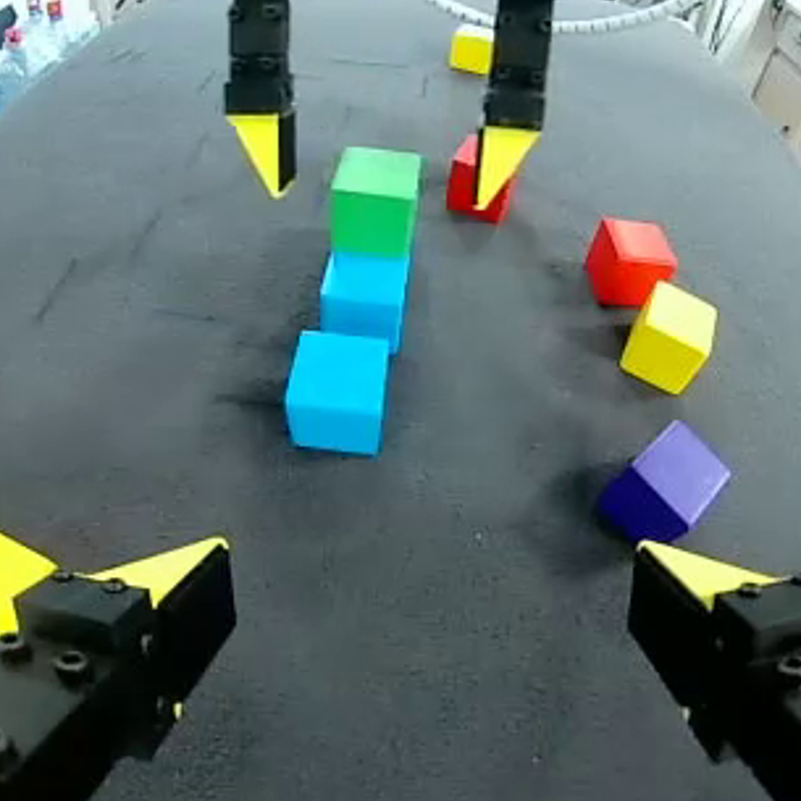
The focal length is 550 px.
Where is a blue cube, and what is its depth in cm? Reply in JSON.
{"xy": [337, 382], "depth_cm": 17.5}
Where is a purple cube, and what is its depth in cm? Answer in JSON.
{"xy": [671, 487], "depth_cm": 16.4}
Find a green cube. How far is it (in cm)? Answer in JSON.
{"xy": [379, 179], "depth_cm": 19.3}
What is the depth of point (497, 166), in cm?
19.7
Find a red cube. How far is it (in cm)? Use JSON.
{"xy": [628, 258], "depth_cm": 23.1}
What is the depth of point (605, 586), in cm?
17.0
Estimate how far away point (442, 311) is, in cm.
23.8
